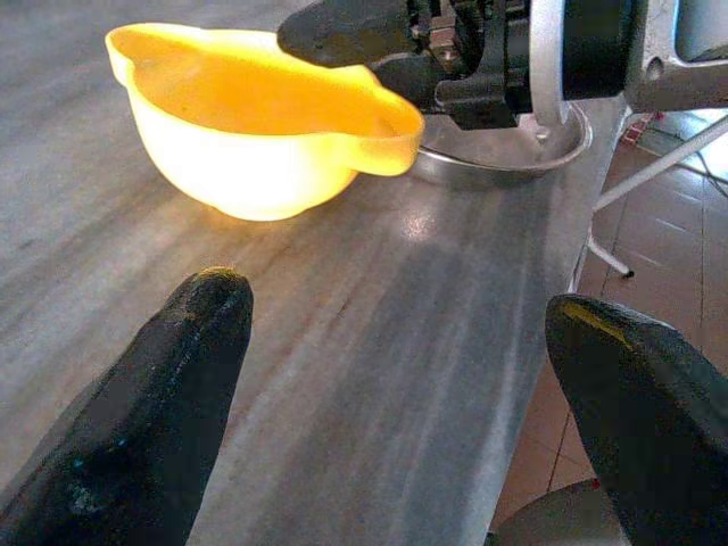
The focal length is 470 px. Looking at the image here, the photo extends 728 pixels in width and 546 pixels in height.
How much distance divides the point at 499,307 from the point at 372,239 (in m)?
0.068

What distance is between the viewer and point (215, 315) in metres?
0.079

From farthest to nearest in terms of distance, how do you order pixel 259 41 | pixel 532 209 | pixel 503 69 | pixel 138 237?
pixel 532 209 → pixel 259 41 → pixel 138 237 → pixel 503 69

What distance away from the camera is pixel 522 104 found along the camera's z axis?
170 mm

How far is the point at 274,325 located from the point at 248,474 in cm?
5.7

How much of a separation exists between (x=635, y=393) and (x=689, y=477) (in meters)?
0.013

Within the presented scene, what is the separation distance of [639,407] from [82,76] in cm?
33.8

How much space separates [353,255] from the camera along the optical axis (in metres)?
0.216

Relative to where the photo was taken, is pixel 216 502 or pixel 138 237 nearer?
pixel 216 502

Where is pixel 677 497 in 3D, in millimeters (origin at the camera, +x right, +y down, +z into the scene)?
(42, 31, 64)

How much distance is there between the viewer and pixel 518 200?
27.5 centimetres

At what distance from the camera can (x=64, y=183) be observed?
214mm

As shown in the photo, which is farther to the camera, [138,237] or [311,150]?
[138,237]

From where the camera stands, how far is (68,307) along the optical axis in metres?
0.168

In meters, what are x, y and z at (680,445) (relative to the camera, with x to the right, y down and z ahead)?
(0.042, 0.023, 0.063)

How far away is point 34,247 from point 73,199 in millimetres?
32

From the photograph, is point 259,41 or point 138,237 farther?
point 259,41

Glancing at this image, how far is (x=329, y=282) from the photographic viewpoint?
0.201 meters

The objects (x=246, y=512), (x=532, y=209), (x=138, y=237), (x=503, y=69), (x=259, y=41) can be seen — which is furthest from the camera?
(x=532, y=209)

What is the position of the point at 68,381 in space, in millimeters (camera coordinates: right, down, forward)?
(-99, 35, 150)

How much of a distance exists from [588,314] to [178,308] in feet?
0.246

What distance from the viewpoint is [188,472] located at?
0.230 feet

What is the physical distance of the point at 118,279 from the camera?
0.182m
